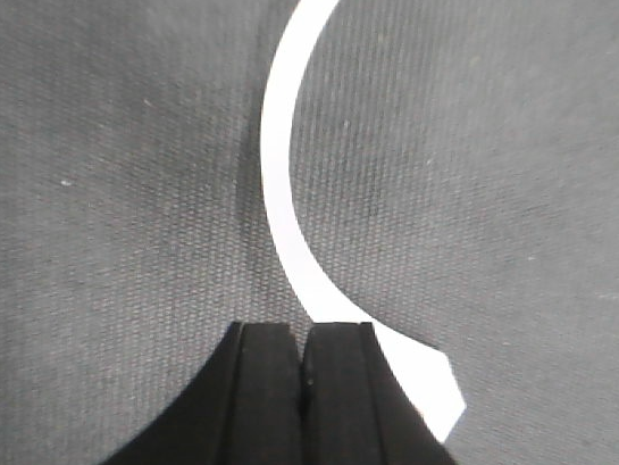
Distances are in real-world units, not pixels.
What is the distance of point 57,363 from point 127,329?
2.5 centimetres

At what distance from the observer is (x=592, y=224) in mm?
182

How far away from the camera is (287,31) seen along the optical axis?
0.519 ft

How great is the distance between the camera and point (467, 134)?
16.9 centimetres

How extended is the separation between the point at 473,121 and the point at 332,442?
0.391ft

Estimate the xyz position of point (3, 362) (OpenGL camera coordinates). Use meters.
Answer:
(-0.097, -0.041, -0.179)

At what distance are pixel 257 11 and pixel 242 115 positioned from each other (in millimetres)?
29

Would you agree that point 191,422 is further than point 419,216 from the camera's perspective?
No

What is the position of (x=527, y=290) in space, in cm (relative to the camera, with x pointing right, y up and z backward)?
(7.0, -1.8, -18.6)

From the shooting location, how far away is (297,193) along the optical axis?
0.564 ft

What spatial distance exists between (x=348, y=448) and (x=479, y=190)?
117 millimetres

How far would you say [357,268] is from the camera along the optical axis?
0.18m

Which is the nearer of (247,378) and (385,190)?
(247,378)

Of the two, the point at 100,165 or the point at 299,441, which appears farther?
the point at 100,165

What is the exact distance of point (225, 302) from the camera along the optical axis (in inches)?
7.18

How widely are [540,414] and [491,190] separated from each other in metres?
0.08

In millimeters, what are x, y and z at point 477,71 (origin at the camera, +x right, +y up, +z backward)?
(49, 47, -164)

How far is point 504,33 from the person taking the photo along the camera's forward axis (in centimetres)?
16.1

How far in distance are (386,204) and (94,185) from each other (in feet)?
0.29

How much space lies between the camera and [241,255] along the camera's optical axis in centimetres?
17.8

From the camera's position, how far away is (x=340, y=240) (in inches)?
6.95
